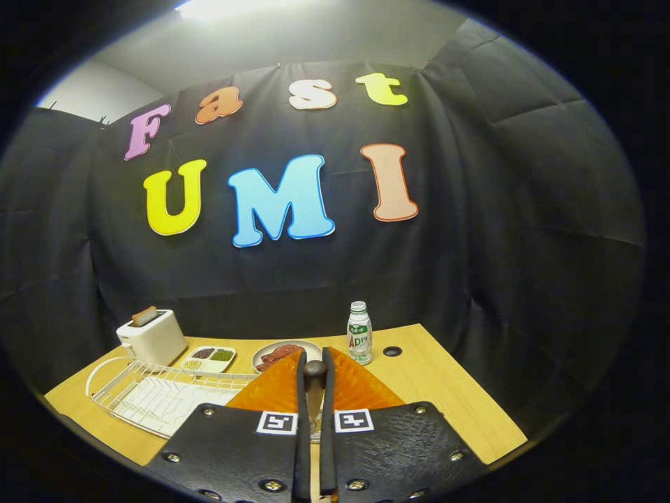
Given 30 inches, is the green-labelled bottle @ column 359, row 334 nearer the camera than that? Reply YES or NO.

YES

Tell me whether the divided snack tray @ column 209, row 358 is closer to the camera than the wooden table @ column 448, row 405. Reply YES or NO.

NO

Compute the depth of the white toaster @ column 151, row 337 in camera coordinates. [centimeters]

I'd say 43.8 centimeters.

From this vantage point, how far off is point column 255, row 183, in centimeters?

Point column 255, row 183 sits about 67.7 centimeters away.

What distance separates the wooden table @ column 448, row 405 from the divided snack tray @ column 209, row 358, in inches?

They're about 25.4 inches apart.

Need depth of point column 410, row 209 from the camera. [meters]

The camera is 0.713 meters from point column 410, row 209.

